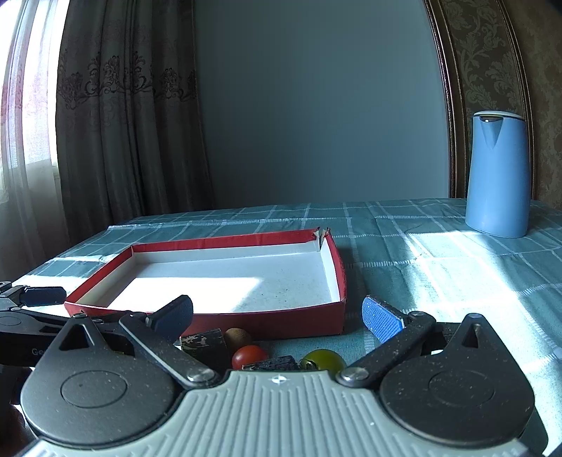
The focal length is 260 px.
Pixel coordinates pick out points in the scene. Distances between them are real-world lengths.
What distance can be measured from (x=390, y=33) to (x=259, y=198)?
105.4 cm

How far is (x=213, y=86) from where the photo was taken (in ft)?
4.11

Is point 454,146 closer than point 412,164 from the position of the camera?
Yes

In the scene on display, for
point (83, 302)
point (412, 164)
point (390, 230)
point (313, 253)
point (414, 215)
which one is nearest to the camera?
point (83, 302)

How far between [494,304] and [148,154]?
122.3 centimetres

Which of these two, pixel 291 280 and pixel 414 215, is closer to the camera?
pixel 291 280

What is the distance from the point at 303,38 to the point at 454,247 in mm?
1167

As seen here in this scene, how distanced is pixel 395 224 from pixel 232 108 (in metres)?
1.12

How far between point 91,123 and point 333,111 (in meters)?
1.03

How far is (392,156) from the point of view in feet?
3.31

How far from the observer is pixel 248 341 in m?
0.20

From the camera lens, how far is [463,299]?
22.0cm

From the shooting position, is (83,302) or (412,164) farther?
(412,164)

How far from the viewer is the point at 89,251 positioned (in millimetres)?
496

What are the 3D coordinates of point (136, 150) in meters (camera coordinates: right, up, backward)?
(-0.632, 0.371, -0.999)

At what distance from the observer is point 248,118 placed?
48.77 inches

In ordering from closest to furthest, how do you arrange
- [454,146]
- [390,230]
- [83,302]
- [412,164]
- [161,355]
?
[161,355], [83,302], [390,230], [454,146], [412,164]

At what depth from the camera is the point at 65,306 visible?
0.22 m

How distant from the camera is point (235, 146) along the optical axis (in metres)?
1.32

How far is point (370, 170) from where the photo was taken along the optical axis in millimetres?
1076

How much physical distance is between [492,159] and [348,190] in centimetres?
81.9

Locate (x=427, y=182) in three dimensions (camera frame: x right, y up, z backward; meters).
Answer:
(0.628, 0.217, -0.966)

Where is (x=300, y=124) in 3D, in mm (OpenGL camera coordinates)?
(101, 512, -1145)
